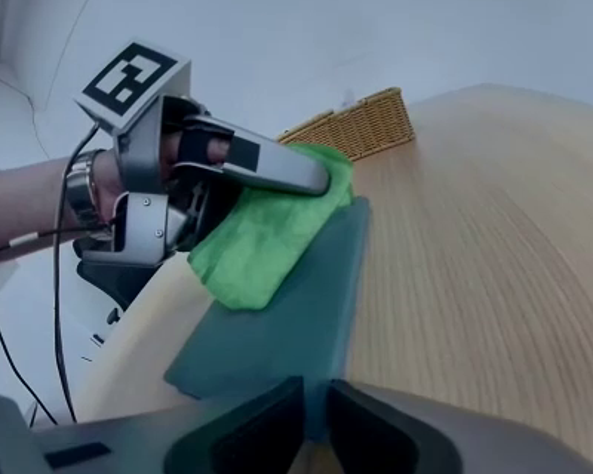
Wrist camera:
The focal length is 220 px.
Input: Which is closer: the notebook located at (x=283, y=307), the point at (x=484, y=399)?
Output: the point at (x=484, y=399)
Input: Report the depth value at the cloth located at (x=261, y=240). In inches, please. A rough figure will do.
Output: about 6 inches
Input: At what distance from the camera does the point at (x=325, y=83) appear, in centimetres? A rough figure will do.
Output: about 78 centimetres
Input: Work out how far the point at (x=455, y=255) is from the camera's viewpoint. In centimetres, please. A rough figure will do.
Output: about 13 centimetres
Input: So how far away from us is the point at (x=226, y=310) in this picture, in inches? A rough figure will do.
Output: about 7 inches
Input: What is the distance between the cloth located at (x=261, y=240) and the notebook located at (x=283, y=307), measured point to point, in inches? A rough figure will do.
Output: about 2 inches
